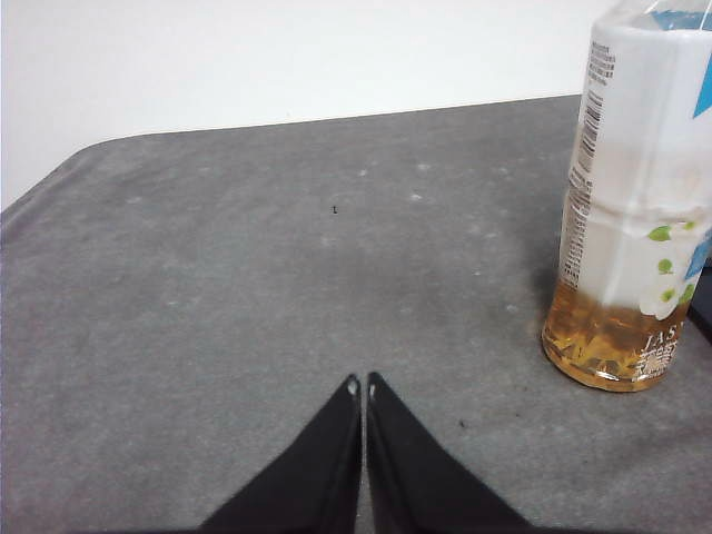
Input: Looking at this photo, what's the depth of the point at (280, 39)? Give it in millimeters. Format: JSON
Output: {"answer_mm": 626}
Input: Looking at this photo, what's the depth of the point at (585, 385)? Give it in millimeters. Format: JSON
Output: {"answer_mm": 266}
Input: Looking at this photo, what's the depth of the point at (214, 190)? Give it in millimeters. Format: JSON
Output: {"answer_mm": 515}
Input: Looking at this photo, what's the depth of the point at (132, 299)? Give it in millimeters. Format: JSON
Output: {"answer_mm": 364}
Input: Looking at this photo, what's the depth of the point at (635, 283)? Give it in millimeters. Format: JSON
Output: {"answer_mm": 233}
